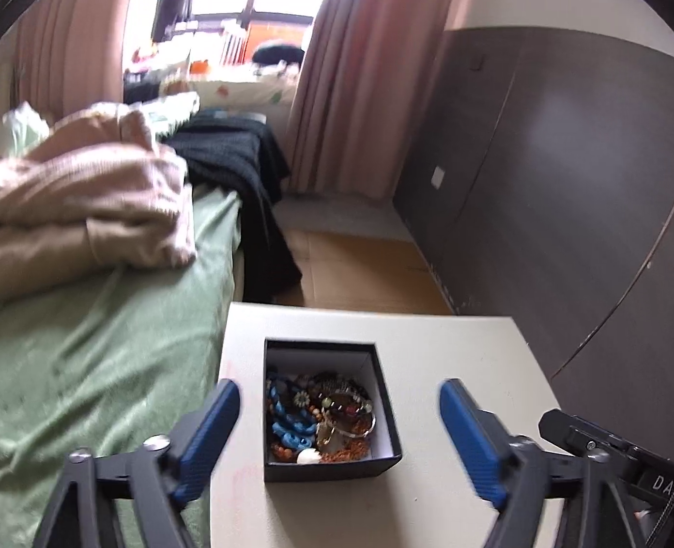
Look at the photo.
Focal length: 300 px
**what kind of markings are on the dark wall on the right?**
the dark wall has thin seam lines running across it, with a small pale plate on it.

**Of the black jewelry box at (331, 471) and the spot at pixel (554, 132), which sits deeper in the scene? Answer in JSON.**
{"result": "spot at pixel (554, 132)"}

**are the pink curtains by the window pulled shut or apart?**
they're pulled apart, so daylight comes in through the window.

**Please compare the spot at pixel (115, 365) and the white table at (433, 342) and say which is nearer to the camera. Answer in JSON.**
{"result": "spot at pixel (115, 365)"}

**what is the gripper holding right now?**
nothing, it's empty

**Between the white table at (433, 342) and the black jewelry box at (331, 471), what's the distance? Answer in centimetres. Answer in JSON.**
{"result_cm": 23.0}

